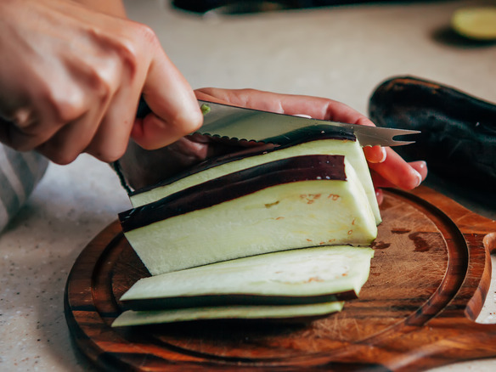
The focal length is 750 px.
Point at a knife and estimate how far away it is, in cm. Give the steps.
Location: (282, 125)
Opposite edges: (137, 115), (417, 132)
Apparent span = sqrt((417 - 137)^2 + (132 - 115)^2) = 281 px
Actual span: about 15.1 cm
Depth = focal length * actual span / apparent span = 750 * 15.1 / 281 = 40.3 cm
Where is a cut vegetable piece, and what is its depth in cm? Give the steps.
Location: (252, 214)
Opposite edges: (127, 237), (364, 194)
Apparent span = sqrt((364 - 127)^2 + (237 - 194)^2) = 241 px
Actual span: about 12.3 cm
Depth = focal length * actual span / apparent span = 750 * 12.3 / 241 = 38.3 cm
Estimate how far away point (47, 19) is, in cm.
31.5
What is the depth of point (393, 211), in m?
0.44
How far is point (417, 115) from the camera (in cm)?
48.1
